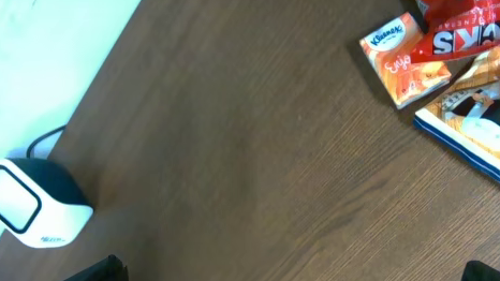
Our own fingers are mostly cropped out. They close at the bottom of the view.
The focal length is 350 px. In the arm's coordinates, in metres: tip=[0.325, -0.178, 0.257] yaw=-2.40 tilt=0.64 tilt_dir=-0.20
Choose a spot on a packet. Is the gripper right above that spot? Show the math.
Packet: pixel (410, 79)
Where the gripper would land: (402, 205)
Error right in the picture ≈ 0.012 m
Error up in the picture ≈ 0.114 m
Picture right, in the arm's axes = (cos(yaw), sin(yaw)) = (cos(-2.40), sin(-2.40)) = (-0.737, -0.675)
Picture up, in the arm's axes = (-sin(yaw), cos(yaw)) = (0.675, -0.737)
Move = error right × picture right + error up × picture up = 0.012 × (-0.737, -0.675) + 0.114 × (0.675, -0.737) = (0.068, -0.092) m
New position = tip + move = (0.325, -0.178) + (0.068, -0.092) = (0.393, -0.270) m
Length of the move = √(0.068² + (-0.092)²) = 0.114 m
Lined up (within 0.02 m)? 0.114 ≥ 0.02, so no
